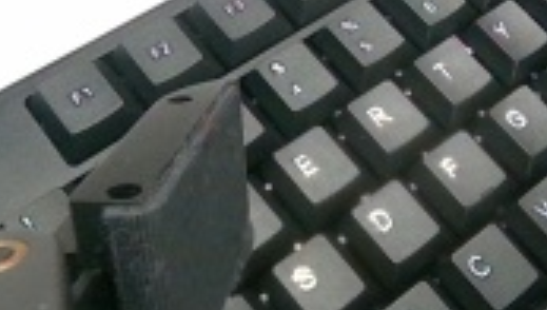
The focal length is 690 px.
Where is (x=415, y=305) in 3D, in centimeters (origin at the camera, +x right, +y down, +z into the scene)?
(2.7, 2.8, 12.5)

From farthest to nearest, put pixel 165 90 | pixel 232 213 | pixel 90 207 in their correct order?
pixel 165 90 > pixel 232 213 > pixel 90 207

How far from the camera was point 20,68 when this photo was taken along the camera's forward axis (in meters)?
0.17

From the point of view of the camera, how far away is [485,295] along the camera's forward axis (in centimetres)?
12.5

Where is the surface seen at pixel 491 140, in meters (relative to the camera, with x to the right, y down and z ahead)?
(0.047, -0.003, 0.142)

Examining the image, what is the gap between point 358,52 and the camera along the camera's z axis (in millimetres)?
150

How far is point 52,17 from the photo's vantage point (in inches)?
7.17

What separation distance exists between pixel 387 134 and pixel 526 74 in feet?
0.12

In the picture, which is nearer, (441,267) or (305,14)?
(441,267)

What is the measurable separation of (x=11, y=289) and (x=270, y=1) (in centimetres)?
10.3

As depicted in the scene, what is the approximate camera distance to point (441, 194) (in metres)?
0.14

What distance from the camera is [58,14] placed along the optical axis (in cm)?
18.3

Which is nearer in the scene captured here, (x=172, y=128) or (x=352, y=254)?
(x=172, y=128)

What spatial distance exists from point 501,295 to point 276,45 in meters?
0.07

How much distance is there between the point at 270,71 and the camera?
0.15 meters

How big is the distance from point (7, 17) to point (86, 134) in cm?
5.5

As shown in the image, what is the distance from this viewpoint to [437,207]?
136mm

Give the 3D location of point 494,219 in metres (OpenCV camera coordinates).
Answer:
(0.046, 0.013, 0.136)

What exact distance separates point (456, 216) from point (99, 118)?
74 millimetres

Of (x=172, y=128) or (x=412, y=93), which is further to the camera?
(x=412, y=93)

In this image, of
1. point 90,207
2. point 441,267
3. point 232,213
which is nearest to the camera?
point 90,207

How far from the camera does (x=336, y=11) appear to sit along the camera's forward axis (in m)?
0.16

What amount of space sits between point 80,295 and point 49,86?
8.2 cm
